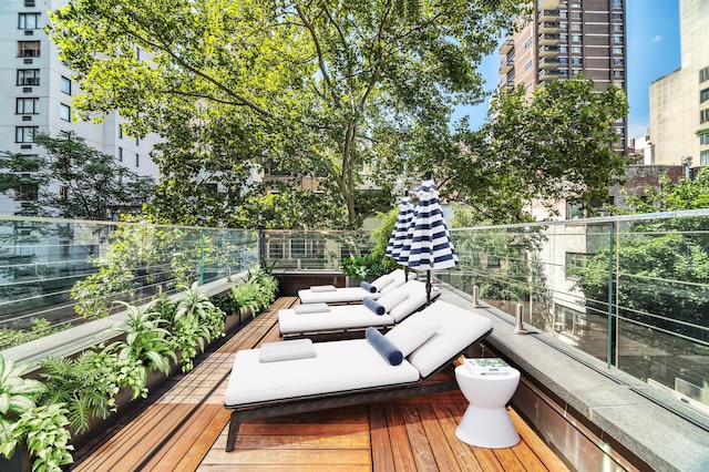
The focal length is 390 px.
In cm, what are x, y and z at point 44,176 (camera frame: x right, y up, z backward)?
(-1823, 349, -2302)

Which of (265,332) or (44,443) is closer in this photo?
(44,443)

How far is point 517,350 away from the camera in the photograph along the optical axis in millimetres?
3072

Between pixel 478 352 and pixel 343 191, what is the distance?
9240 millimetres

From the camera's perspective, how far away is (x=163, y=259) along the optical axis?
5176mm

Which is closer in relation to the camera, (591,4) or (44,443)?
(44,443)

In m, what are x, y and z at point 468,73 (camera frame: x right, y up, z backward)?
(3.33, 4.76, -11.45)

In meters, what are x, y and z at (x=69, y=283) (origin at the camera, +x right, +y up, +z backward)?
(-2.45, -0.40, -3.35)

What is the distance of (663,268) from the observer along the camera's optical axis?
282 cm

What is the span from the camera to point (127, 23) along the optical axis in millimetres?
9875

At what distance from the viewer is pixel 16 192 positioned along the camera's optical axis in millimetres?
23781

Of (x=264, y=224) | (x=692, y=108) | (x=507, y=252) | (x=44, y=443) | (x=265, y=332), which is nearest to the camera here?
(x=44, y=443)

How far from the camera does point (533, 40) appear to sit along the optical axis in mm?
53125

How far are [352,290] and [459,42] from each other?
8.71 meters

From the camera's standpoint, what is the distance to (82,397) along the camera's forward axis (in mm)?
2688

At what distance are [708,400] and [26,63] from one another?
36.9 meters

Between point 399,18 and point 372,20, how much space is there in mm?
828

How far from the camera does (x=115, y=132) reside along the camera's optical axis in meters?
30.6

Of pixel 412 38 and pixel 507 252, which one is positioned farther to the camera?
pixel 412 38

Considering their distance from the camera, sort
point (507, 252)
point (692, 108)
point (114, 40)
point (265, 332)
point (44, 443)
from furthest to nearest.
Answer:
point (692, 108)
point (114, 40)
point (265, 332)
point (507, 252)
point (44, 443)

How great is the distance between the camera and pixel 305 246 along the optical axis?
10773 millimetres

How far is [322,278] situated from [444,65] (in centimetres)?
701

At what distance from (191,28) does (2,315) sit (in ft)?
32.5
